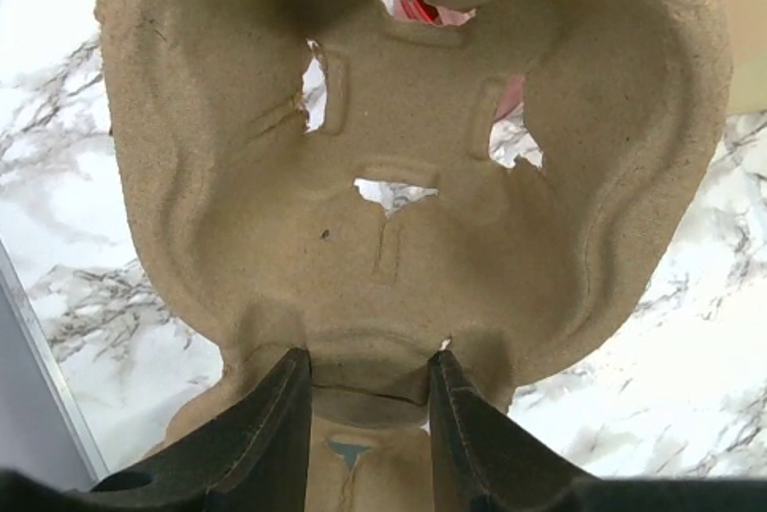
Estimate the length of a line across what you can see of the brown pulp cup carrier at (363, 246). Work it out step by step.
Real size: about 10.4 cm
Endpoints: (135, 246), (666, 246)
Size in pixels = 666 - 135 = 531 px
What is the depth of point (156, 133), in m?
0.109
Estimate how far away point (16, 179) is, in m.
0.440
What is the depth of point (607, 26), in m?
0.107
